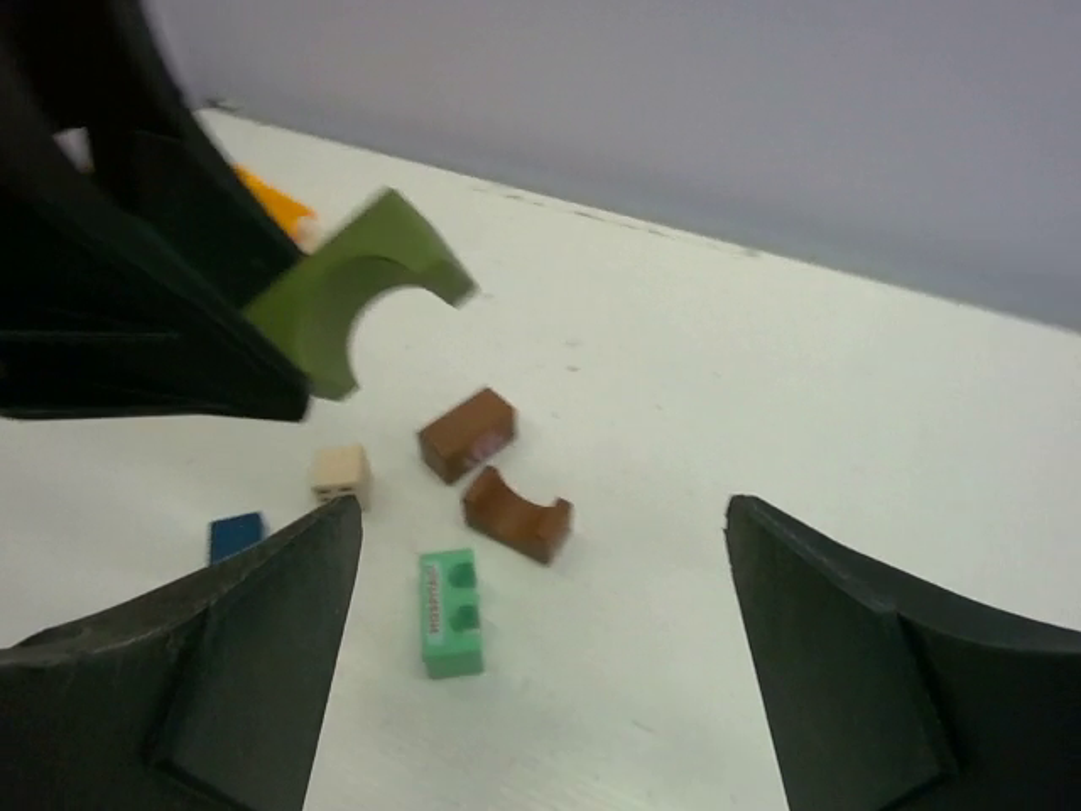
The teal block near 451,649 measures 2.9 cm across.
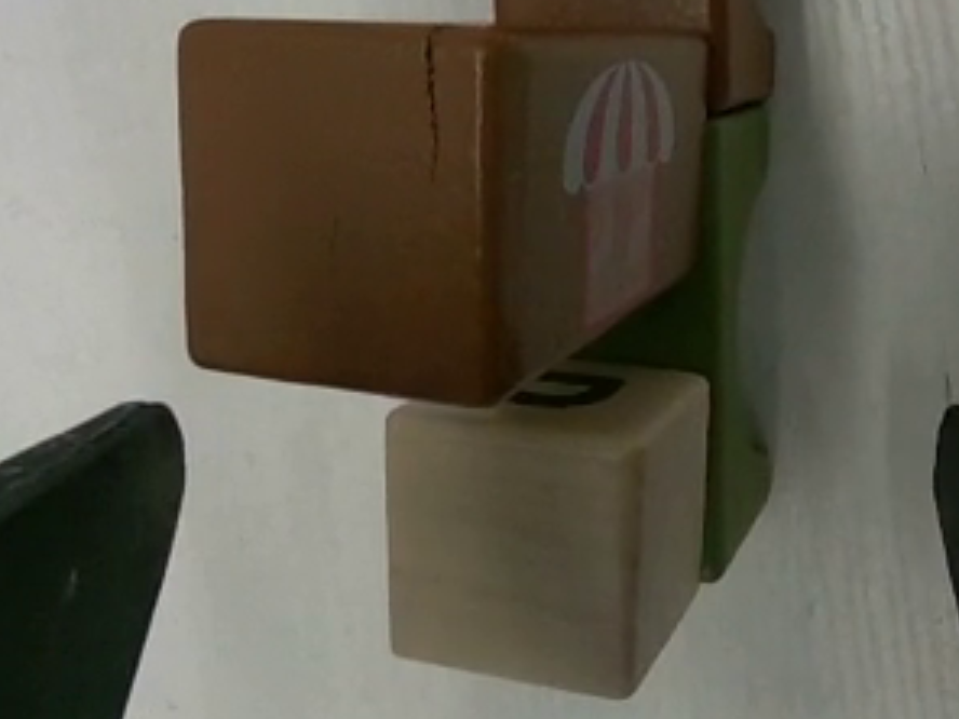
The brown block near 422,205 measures 3.0 cm across.
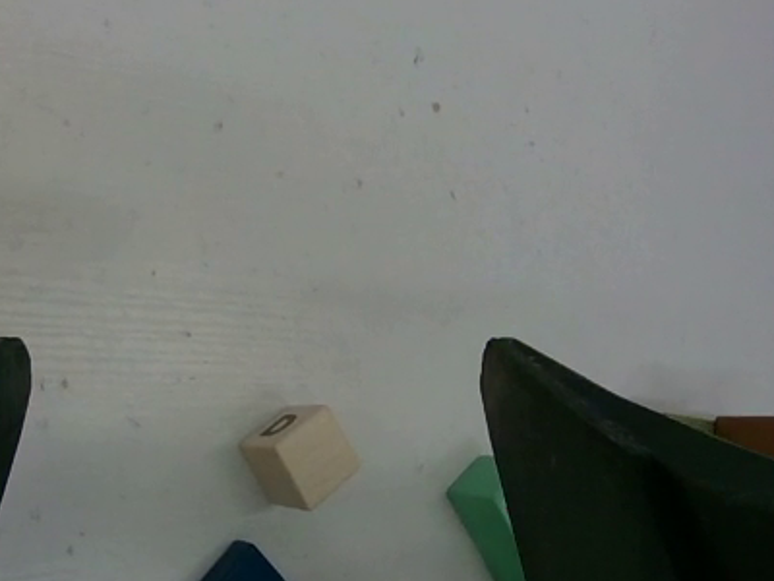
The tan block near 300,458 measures 4.0 cm across.
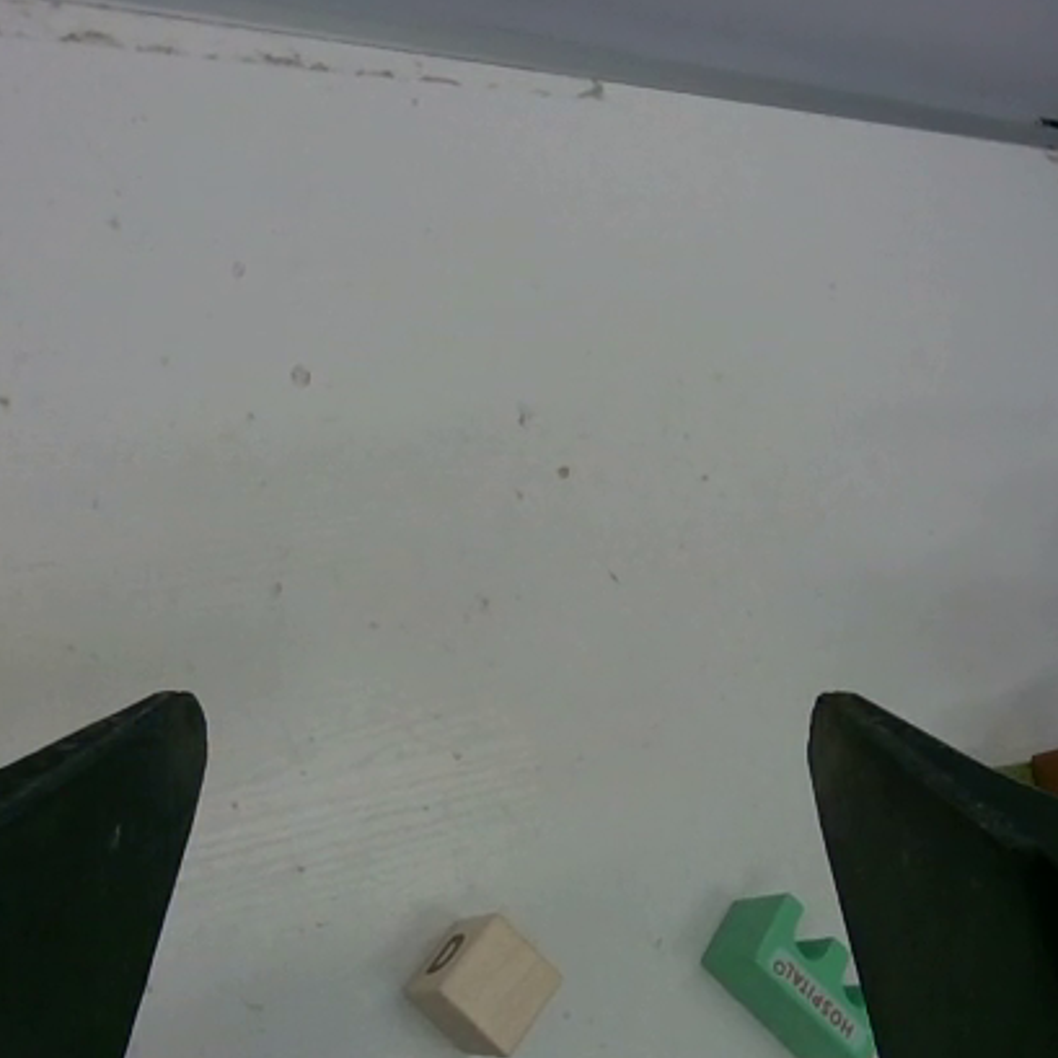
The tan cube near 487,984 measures 3.8 cm across.
